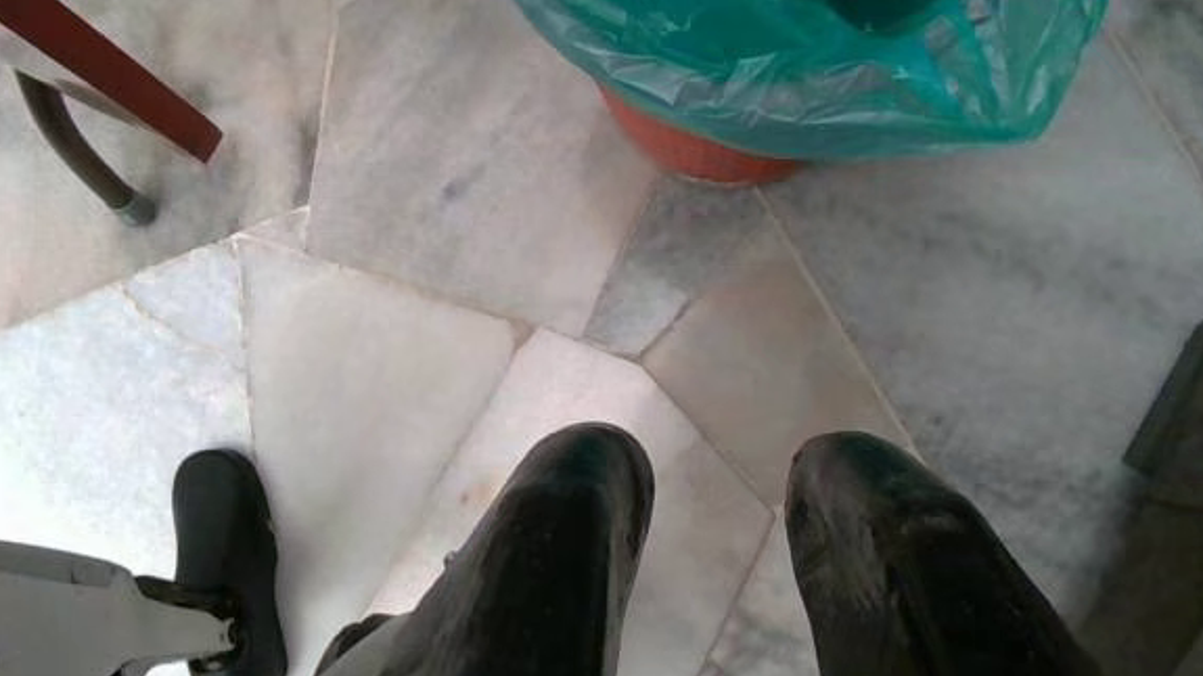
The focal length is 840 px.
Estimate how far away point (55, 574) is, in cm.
42.4
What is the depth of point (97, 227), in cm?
63.7
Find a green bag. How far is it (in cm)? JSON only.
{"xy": [775, 34], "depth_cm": 34.5}
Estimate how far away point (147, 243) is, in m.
0.637
